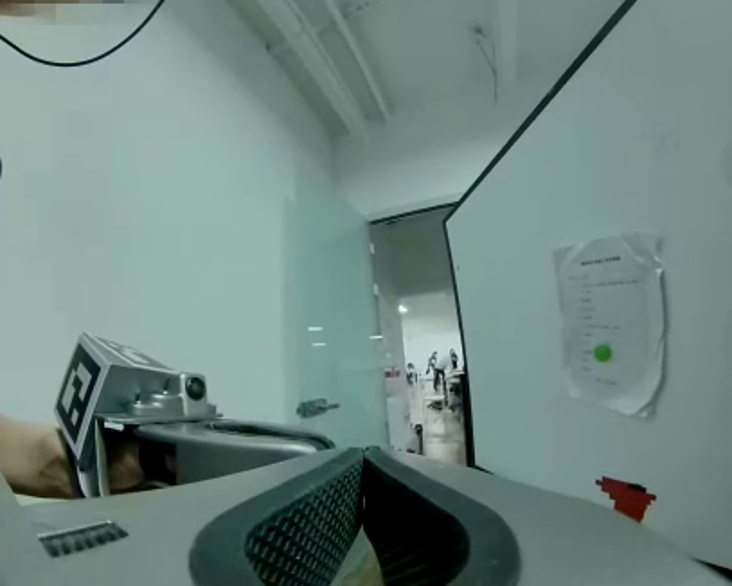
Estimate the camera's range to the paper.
Roughly 35.0 cm

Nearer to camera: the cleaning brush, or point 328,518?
There isn't a cleaning brush in this view.

